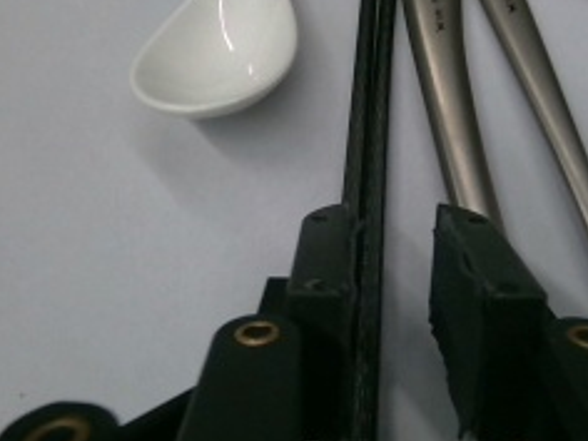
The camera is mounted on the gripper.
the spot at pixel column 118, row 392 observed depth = 4.9 inches
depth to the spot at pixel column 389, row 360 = 4.5 inches
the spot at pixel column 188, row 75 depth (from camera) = 5.6 inches
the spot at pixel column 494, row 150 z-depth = 5.2 inches
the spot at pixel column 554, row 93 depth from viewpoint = 5.1 inches
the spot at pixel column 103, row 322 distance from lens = 5.3 inches
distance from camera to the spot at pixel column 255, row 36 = 5.9 inches
